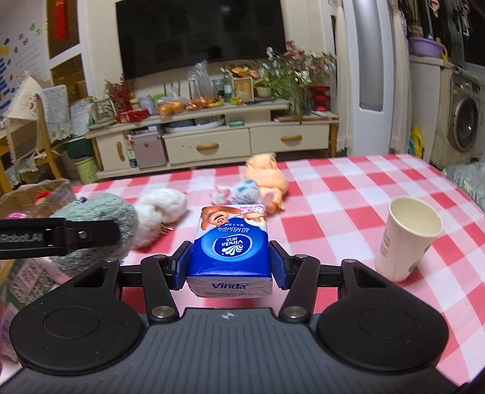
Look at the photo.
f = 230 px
Q1. Suppose the image is rotated so its right edge becomes the top edge. Would the blue tissue pack be below or above the paper cup?
1. above 2. below
A1. 2

Q2. Which side of the paper cup do I nudge, left or right, so it ends up closer to the middle of the image?
1. right 2. left
A2. 1

